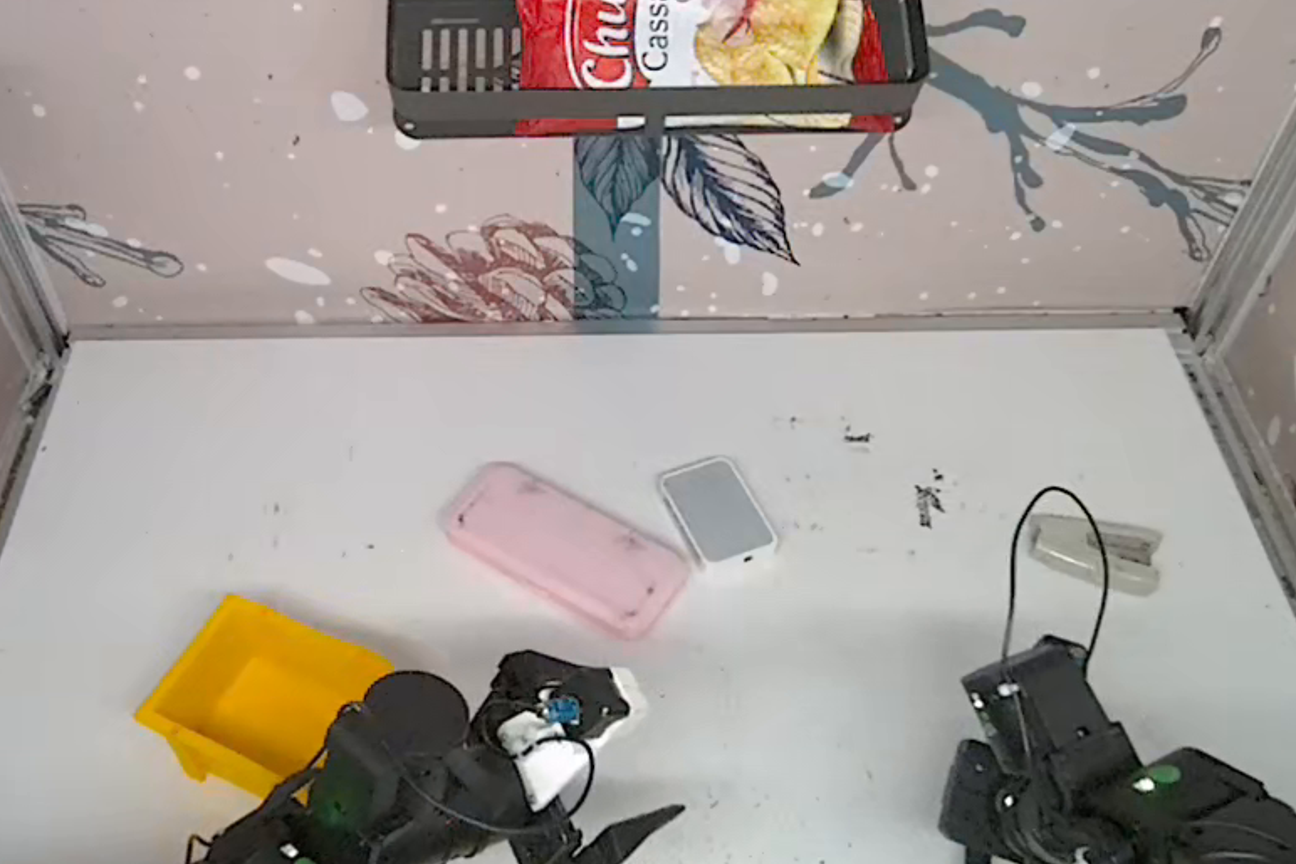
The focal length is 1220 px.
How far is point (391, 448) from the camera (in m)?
1.137
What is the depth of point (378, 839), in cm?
62.4
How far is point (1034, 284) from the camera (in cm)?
124.6
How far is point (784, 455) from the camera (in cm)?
113.1
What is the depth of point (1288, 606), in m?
1.031
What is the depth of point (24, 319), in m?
1.221
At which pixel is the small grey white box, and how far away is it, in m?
(719, 519), 1.062 m
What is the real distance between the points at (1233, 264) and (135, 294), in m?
1.096
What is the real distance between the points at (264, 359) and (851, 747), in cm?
67.1
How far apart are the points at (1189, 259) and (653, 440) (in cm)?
58.0
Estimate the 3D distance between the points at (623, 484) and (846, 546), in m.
0.202
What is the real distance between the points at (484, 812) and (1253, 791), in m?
0.399
